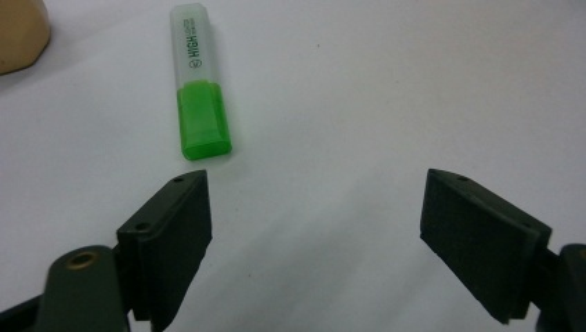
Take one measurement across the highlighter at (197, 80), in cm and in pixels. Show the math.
True size ≈ 2.2 cm
Edge pixels: (177, 84), (216, 77)
Size in pixels = √((216 - 177)² + (84 - 77)²) = 40 px
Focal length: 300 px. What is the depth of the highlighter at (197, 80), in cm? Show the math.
Distance from the camera = focal length × true size / size in pixels = 300 × 2.2 / 40 = 16.5 cm
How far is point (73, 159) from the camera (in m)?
0.152
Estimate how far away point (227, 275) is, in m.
0.125
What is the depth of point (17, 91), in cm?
17.6
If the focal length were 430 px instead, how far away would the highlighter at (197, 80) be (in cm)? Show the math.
Distance from the camera = focal length × true size / size in pixels = 430 × 2.2 / 40 = 23.7 cm
